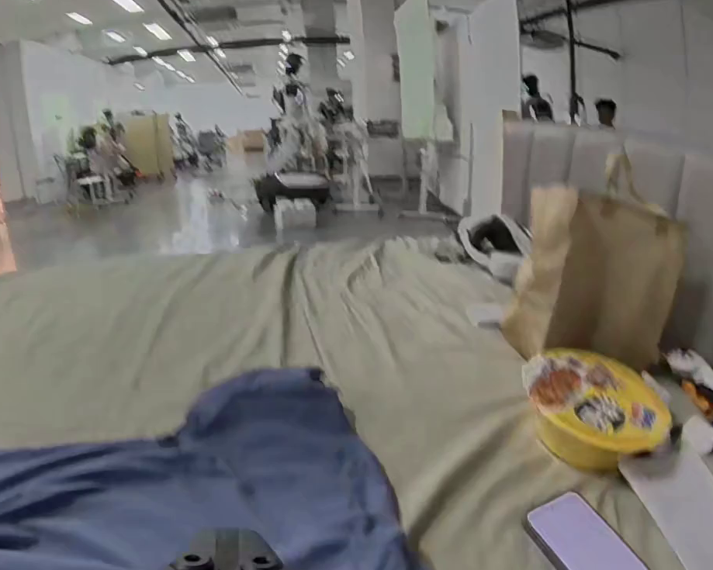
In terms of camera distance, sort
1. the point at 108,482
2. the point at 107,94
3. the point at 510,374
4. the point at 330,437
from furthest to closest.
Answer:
the point at 107,94
the point at 510,374
the point at 330,437
the point at 108,482

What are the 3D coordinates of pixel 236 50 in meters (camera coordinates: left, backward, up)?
(1.731, -6.628, 3.974)

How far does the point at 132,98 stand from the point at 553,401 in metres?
7.816

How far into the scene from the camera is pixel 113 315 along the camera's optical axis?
0.722 m

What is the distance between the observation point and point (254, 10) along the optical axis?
6.569 meters

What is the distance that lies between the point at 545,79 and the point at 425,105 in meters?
3.004

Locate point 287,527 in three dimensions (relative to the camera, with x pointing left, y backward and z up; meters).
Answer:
(0.048, -0.317, -0.195)

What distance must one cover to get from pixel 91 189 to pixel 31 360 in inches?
222.46

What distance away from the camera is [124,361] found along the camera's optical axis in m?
0.562

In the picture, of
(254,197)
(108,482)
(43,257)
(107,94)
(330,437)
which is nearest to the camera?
(108,482)

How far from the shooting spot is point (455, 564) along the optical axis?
11.99 inches

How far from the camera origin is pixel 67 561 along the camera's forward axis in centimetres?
24.7

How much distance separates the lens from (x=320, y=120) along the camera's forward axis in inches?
162.38

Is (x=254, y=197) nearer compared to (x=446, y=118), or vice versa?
(x=446, y=118)

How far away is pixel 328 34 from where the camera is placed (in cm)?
661.7

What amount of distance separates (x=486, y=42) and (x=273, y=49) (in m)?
4.904

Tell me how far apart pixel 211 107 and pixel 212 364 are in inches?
286.71

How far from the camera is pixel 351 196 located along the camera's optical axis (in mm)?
4702

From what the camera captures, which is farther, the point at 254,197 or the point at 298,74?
the point at 254,197

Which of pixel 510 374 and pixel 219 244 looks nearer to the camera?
pixel 510 374

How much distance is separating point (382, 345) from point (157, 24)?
774.0 centimetres

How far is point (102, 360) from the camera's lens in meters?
0.562

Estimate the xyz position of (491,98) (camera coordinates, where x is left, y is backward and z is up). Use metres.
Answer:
(-1.034, -3.032, 1.341)
